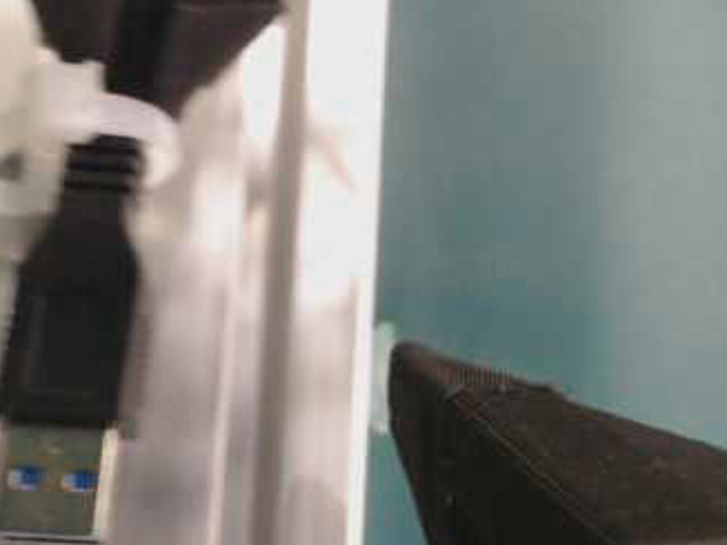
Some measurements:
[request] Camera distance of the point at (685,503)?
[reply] The z-distance from the camera to the point at (685,503) is 97 millimeters.
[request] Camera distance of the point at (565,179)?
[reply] The z-distance from the camera to the point at (565,179) is 231 millimeters.
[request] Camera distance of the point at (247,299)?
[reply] The z-distance from the camera to the point at (247,299) is 201 millimeters.
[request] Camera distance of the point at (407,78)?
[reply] The z-distance from the camera to the point at (407,78) is 233 millimeters.
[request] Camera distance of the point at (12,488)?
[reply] The z-distance from the camera to the point at (12,488) is 137 millimeters.
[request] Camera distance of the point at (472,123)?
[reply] The z-distance from the camera to the point at (472,123) is 232 millimeters.
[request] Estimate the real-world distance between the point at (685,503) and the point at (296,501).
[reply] The vector from the point at (685,503) to the point at (296,501) has a length of 101 millimeters.
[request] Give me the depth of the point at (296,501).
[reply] In this image, the depth of the point at (296,501) is roughly 192 millimeters.
